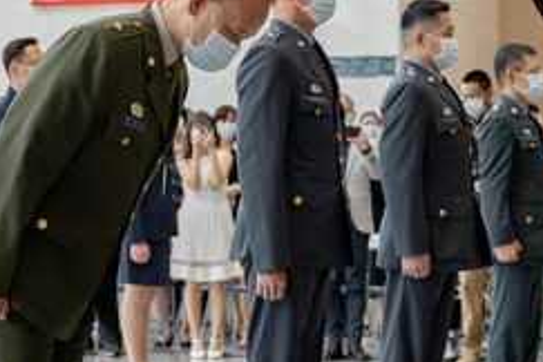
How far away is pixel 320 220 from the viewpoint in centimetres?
598

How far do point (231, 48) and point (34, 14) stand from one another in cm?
1410

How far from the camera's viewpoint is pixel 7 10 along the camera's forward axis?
18.5 metres

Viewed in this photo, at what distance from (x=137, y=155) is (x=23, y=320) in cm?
48

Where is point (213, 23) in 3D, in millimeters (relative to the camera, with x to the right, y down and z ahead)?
(-143, -390, 4556)

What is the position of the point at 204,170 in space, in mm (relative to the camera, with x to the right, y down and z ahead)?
(-494, -73, 13559)

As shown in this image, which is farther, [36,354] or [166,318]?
[166,318]

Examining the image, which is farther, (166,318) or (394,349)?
(166,318)

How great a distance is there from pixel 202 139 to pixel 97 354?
1758mm

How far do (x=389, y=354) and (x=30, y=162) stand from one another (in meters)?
3.31

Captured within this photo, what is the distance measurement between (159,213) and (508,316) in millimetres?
3072

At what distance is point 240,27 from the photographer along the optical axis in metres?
4.61

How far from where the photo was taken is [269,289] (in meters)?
5.83

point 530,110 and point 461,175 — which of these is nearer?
point 461,175

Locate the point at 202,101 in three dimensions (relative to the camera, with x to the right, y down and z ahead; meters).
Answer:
(-0.65, -0.75, 17.44)

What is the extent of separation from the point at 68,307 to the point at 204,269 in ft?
29.3

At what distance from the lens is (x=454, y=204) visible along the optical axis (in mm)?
7483

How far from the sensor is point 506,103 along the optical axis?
928 centimetres

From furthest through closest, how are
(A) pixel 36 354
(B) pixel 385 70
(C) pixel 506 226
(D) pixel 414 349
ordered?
(B) pixel 385 70 > (C) pixel 506 226 > (D) pixel 414 349 > (A) pixel 36 354

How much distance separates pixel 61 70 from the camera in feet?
14.2

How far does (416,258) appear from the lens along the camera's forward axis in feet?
23.6

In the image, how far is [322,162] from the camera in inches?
239

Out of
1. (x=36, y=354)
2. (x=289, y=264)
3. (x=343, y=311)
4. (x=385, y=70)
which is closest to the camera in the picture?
(x=36, y=354)
